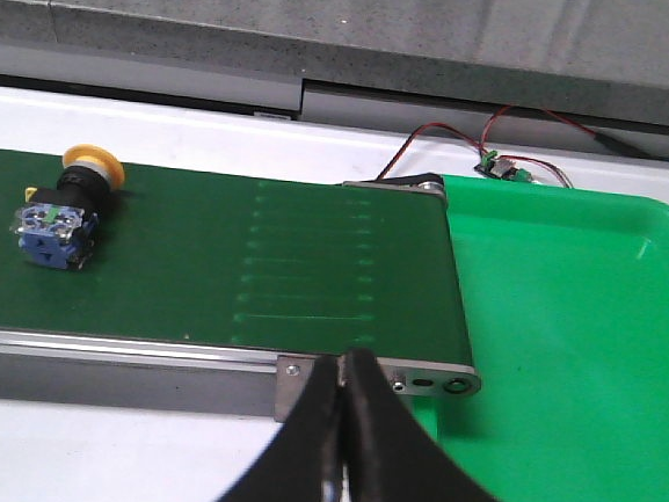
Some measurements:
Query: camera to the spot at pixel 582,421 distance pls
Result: It's roughly 37 centimetres from the lens.
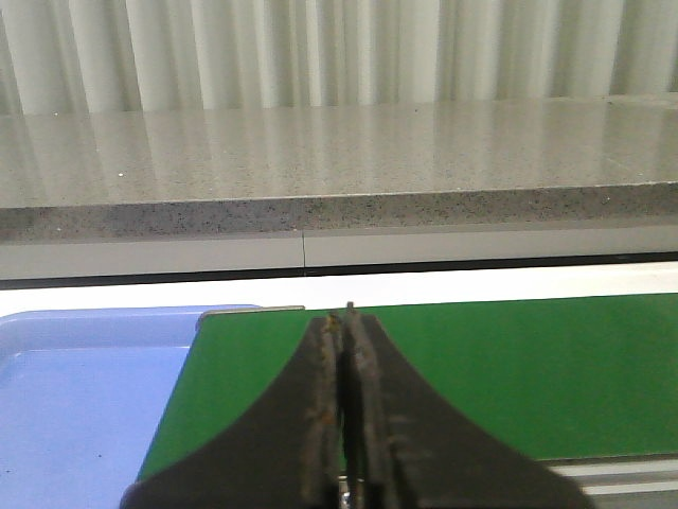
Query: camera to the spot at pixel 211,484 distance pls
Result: It's roughly 6 centimetres from the lens.
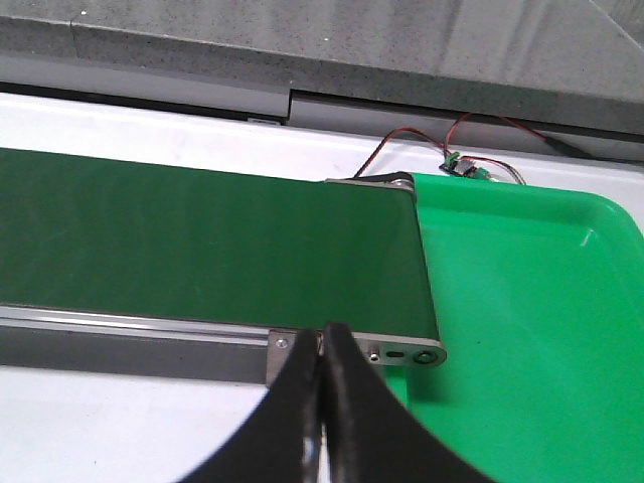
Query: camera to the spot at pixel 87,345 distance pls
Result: It's roughly 32 centimetres from the lens.
